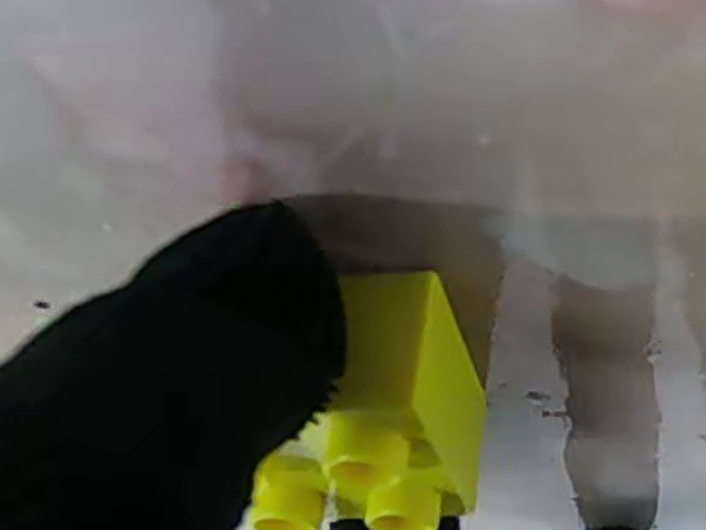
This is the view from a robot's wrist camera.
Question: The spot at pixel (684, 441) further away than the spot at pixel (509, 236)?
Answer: yep

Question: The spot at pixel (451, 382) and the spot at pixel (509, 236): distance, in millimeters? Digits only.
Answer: 23

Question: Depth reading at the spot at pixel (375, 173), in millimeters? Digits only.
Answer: 103

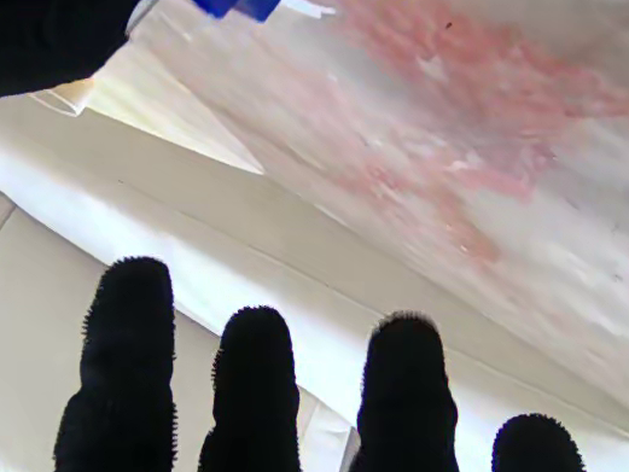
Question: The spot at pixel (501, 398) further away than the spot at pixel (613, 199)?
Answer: yep

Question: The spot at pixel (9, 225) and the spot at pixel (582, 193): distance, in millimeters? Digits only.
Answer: 576

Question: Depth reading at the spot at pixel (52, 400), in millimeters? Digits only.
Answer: 549

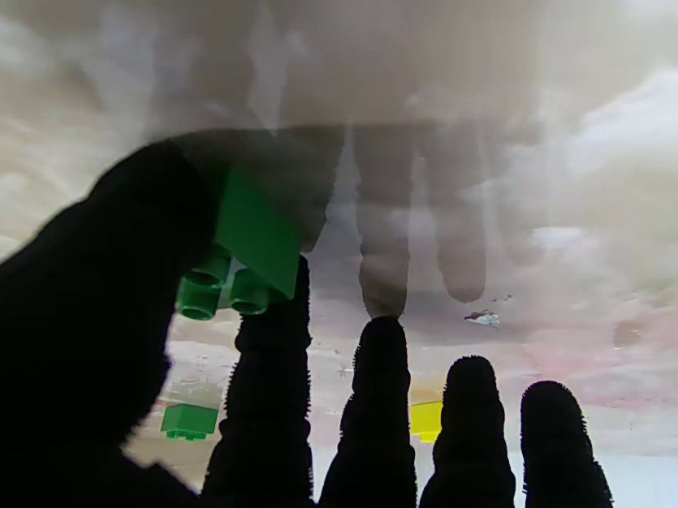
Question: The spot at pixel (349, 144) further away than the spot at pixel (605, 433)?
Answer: nope

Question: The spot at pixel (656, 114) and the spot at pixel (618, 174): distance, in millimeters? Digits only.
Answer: 17

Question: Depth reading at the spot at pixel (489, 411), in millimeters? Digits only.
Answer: 137

